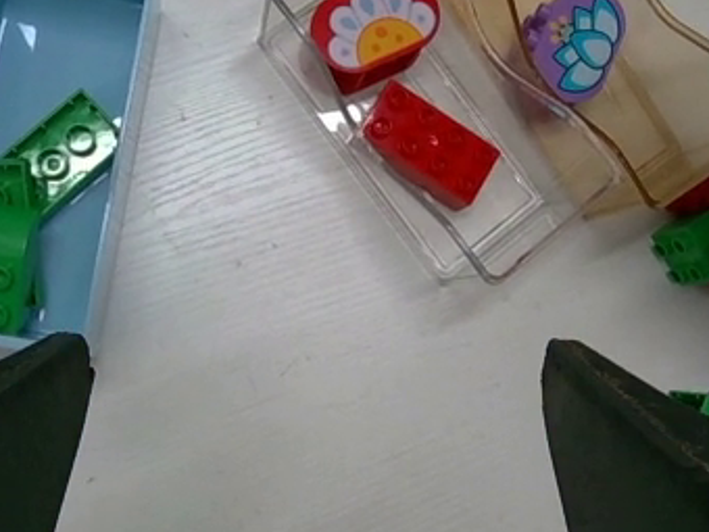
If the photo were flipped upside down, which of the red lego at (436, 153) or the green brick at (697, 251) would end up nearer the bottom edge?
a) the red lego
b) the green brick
a
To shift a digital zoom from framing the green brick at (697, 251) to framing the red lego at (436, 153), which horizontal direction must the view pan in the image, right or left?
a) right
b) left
b
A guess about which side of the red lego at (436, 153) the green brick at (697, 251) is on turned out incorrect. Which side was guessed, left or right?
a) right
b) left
b
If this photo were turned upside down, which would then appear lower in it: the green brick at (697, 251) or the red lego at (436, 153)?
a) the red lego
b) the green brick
a
